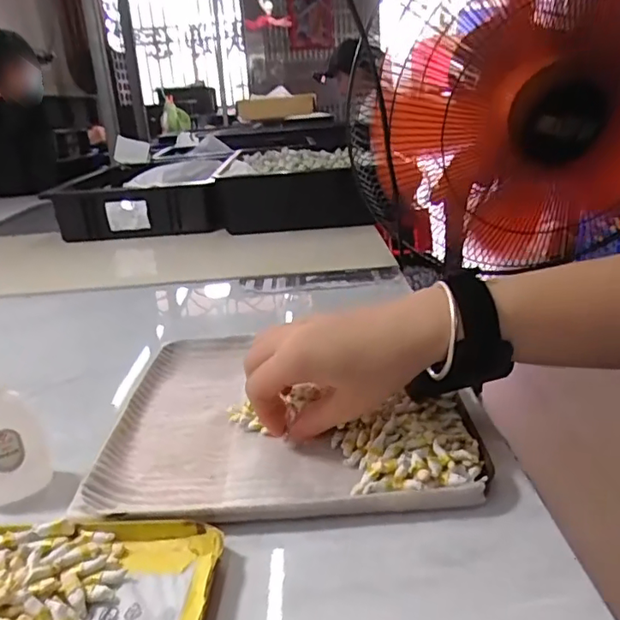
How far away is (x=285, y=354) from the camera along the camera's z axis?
1.085 ft

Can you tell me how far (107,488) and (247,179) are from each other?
2.106ft

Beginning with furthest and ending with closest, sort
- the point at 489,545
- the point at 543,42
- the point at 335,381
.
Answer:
1. the point at 543,42
2. the point at 335,381
3. the point at 489,545

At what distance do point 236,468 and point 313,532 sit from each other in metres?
0.072

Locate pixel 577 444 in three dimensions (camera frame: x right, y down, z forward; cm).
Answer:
(55.6, 28.0, 115.0)

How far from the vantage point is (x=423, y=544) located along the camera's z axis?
28.3 cm

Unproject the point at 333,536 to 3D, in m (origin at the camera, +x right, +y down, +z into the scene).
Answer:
(0.012, 0.120, 0.293)

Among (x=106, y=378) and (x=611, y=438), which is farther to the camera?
(x=611, y=438)

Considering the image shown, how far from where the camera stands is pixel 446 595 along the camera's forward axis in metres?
0.254

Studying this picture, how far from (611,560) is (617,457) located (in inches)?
7.78

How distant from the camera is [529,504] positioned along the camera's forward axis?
1.000 ft

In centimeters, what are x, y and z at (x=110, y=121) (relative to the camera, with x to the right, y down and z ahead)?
(-46.5, -44.1, 129.3)

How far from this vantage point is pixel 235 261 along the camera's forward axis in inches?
37.32

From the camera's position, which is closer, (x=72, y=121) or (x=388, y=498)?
(x=388, y=498)

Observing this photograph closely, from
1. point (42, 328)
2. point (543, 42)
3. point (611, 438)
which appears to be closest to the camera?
point (42, 328)

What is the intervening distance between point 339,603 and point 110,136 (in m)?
1.287

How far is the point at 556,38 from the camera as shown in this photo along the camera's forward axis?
68.3 centimetres

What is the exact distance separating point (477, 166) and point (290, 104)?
2.111 m

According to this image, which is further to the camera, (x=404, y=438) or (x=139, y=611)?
(x=404, y=438)

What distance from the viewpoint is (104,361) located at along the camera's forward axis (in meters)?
0.525

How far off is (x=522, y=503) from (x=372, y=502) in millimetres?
84

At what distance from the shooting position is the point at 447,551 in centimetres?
27.9

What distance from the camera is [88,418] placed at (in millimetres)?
423
